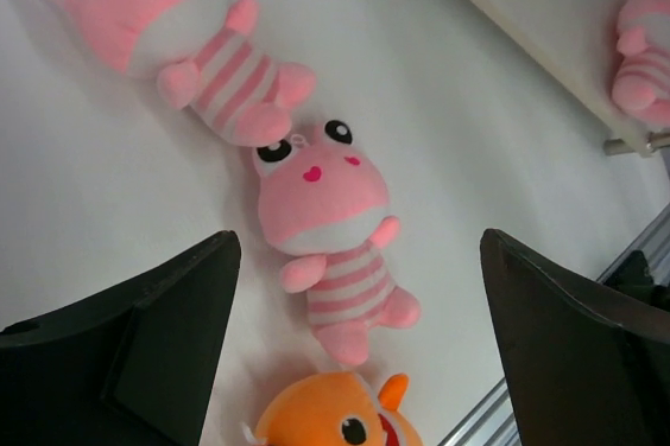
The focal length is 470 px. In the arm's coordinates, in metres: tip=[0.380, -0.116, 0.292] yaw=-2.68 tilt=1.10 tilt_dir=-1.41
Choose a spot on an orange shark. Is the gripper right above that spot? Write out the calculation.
Orange shark: pixel (337, 426)
Spot straight below the gripper: (199, 249)
Offset right in the image: about 0.093 m
Offset up in the image: about -0.132 m
Image right, in the arm's axes = (cos(yaw), sin(yaw)) = (cos(-2.68), sin(-2.68)) = (-0.895, -0.445)
Image up, in the arm's axes = (-sin(yaw), cos(yaw)) = (0.445, -0.895)
Move = offset right * image right + offset up * image up = 0.093 * (-0.895, -0.445) + (-0.132) * (0.445, -0.895) = (-0.142, 0.077) m
Goal = tip + move = (0.380, -0.116) + (-0.142, 0.077) = (0.238, -0.039) m
Distance to move = sqrt((-0.142)^2 + 0.077^2) = 0.162 m
Lined up (within 0.02 m)? 0.162 >= 0.02, so no
